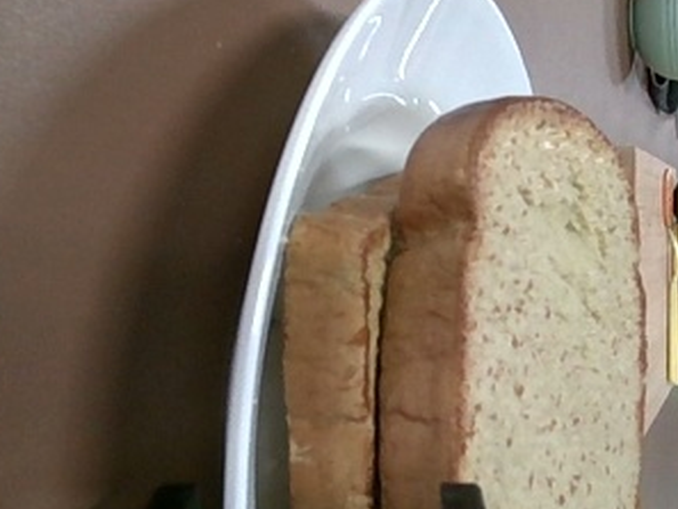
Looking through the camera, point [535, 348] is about 201 mm away.
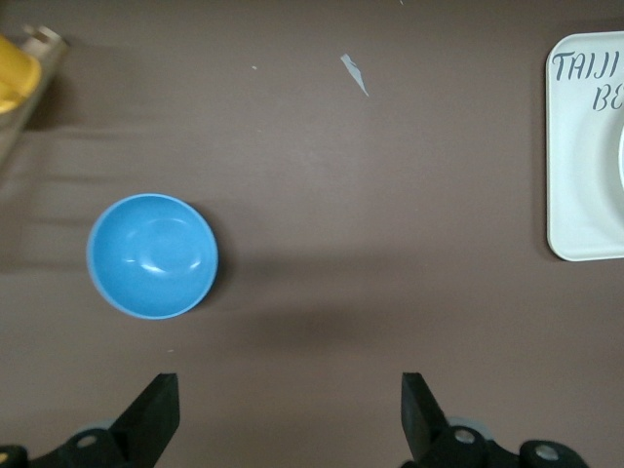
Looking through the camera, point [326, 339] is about 464 mm away.
